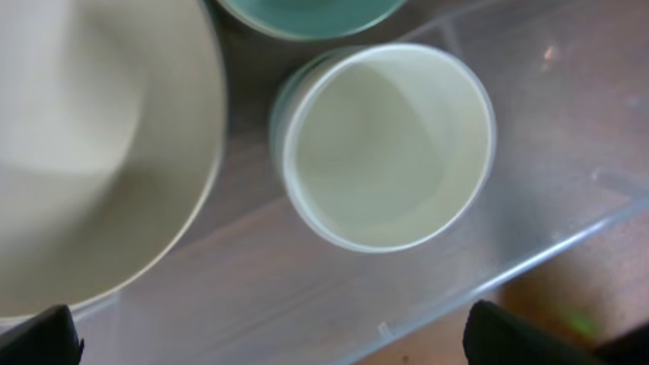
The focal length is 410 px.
how much distance between gripper fingers and the white cup
(a) 6.9 centimetres
(b) 67.0 centimetres
(c) 31.3 centimetres
(d) 14.7 centimetres

(d) 14.7 centimetres

